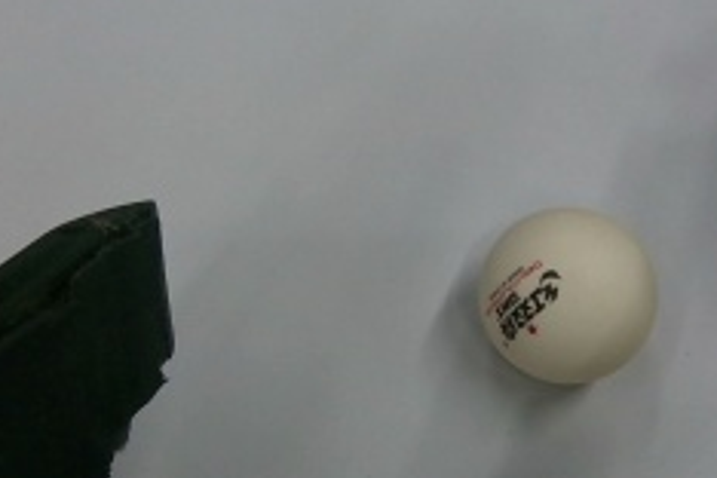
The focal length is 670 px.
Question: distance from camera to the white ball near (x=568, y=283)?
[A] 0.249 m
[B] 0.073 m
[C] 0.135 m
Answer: C

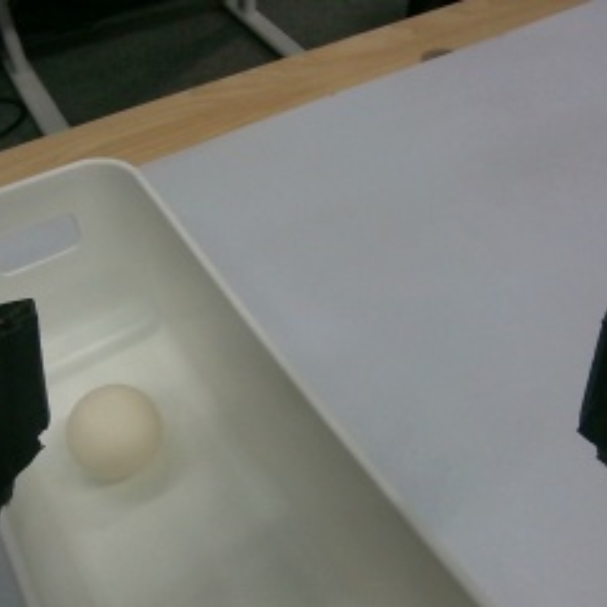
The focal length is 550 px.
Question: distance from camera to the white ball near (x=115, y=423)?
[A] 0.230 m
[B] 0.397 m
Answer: A

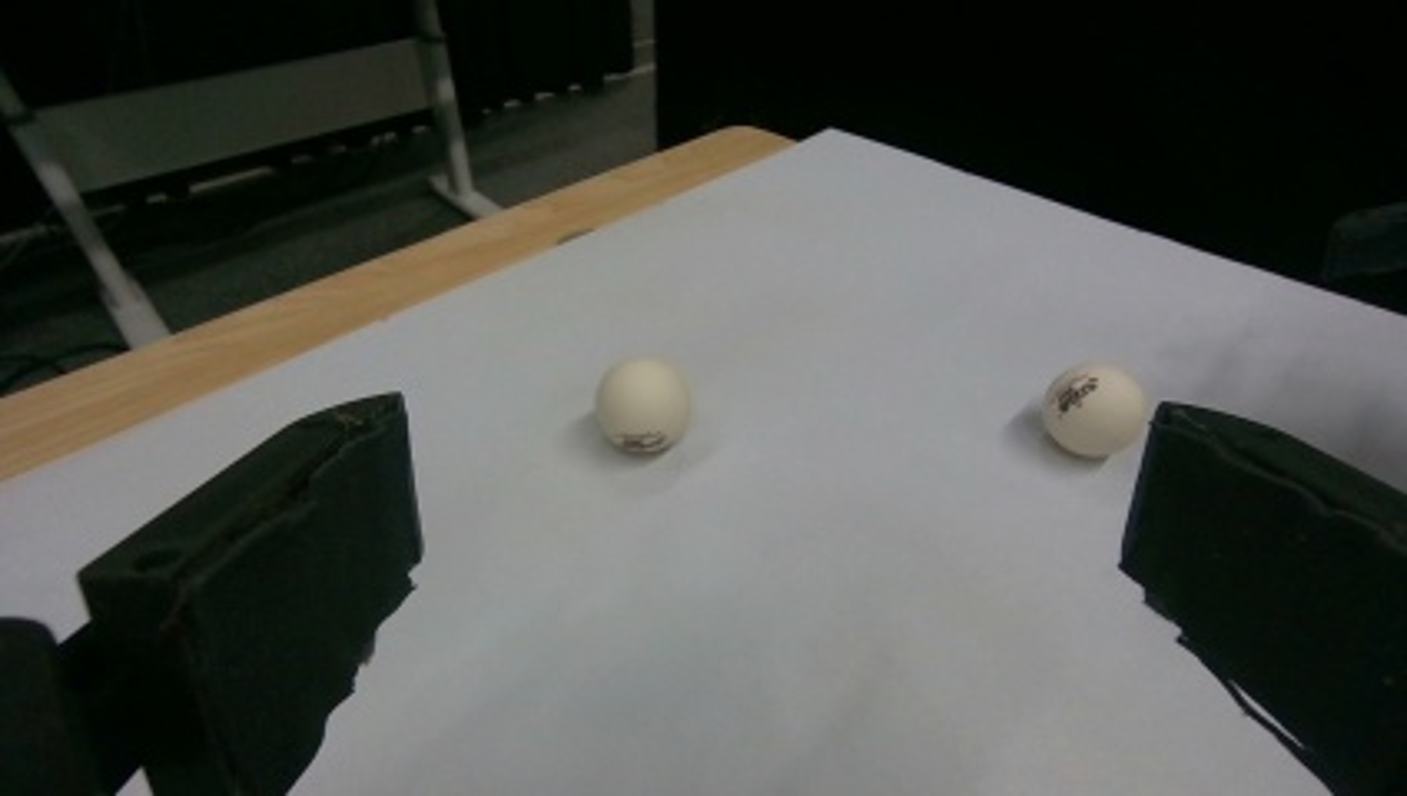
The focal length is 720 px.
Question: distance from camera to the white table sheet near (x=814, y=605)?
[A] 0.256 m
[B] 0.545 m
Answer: A

